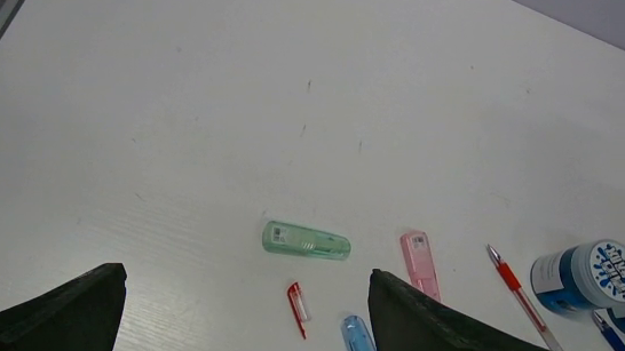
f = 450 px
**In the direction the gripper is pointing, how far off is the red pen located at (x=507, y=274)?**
~18 centimeters

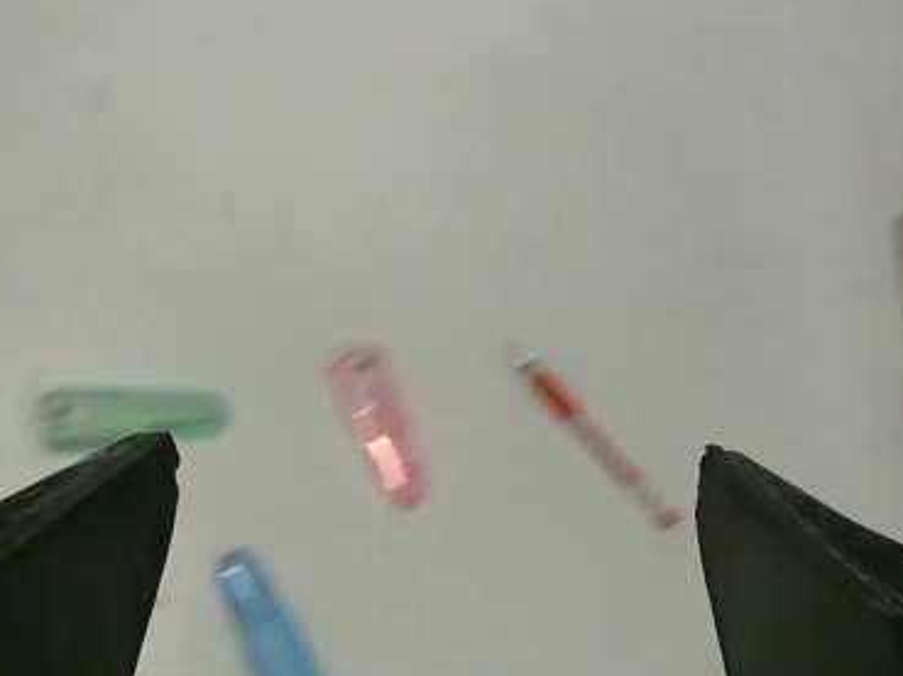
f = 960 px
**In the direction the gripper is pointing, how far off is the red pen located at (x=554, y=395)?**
~24 centimeters

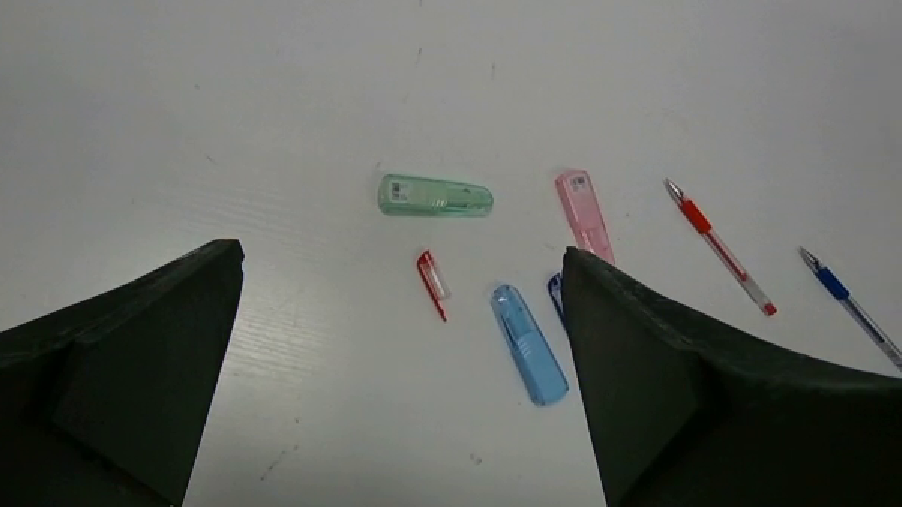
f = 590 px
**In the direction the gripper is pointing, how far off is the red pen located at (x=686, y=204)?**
~22 centimeters

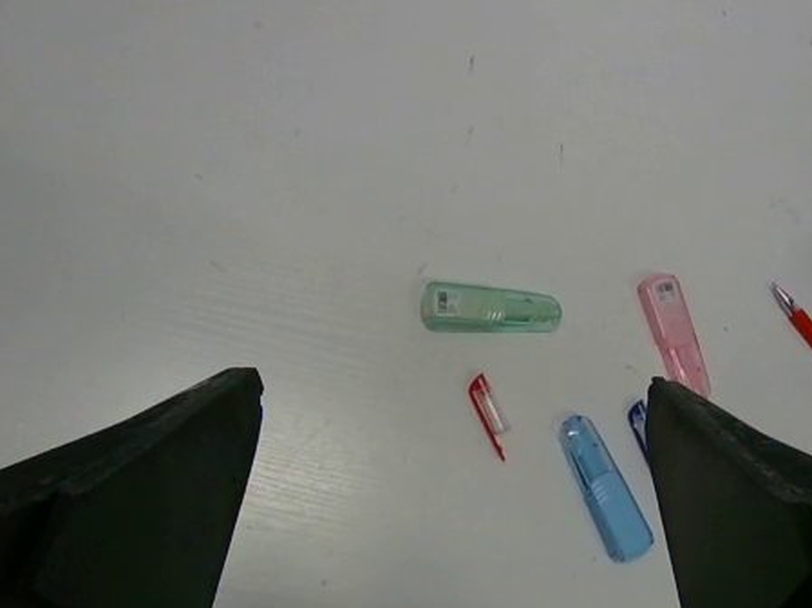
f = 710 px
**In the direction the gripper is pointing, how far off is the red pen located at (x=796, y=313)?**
~22 centimeters

